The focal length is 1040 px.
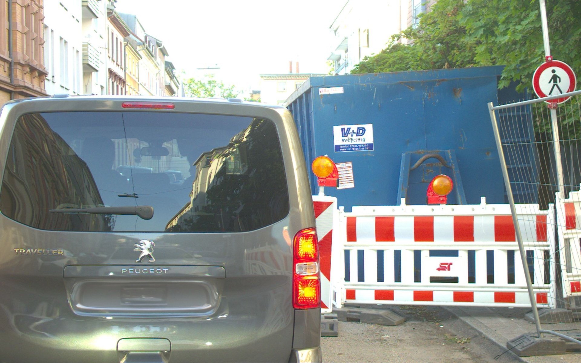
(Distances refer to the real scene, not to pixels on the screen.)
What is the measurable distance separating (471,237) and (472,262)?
1.84 metres

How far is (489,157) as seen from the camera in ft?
38.5

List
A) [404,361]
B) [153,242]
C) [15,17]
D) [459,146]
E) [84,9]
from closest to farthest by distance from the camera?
[153,242]
[404,361]
[459,146]
[15,17]
[84,9]

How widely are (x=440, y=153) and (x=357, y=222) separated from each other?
74.3 inches

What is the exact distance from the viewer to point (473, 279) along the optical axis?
1187 cm

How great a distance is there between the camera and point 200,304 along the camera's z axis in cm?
508

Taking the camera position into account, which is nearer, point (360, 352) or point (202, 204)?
point (202, 204)

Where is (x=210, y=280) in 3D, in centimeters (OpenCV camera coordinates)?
(-38, 50, 504)

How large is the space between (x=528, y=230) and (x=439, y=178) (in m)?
1.99

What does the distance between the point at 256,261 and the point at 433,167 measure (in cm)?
690

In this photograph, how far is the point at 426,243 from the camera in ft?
33.6

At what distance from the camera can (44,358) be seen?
195 inches

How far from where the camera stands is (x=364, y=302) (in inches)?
408

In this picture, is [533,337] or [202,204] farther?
[533,337]

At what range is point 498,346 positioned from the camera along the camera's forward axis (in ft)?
29.3

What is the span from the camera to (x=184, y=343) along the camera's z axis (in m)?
5.00

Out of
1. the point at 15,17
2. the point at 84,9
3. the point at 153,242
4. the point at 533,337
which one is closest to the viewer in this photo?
the point at 153,242

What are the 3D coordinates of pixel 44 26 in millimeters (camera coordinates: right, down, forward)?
(-8647, -5326, 36817)

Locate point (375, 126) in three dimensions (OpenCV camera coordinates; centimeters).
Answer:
(98, -58, 1171)

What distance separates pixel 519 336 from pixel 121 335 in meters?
5.16

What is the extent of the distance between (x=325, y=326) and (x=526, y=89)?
23.4 feet

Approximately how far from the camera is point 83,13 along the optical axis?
1855 inches

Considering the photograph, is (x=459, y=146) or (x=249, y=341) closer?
(x=249, y=341)
